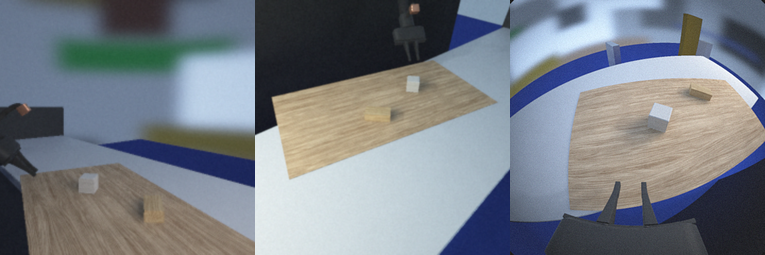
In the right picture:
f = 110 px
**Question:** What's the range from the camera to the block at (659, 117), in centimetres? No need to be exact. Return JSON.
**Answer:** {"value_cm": 21}

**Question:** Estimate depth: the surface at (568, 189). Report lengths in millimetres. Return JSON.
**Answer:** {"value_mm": 168}

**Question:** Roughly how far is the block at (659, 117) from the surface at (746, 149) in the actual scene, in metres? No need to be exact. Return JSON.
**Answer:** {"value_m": 0.27}

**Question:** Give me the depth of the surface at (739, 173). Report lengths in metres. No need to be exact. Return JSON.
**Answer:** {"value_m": 0.59}

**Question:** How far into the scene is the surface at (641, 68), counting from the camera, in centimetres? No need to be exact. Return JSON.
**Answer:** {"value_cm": 43}

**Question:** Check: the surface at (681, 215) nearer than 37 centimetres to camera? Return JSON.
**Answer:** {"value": false}

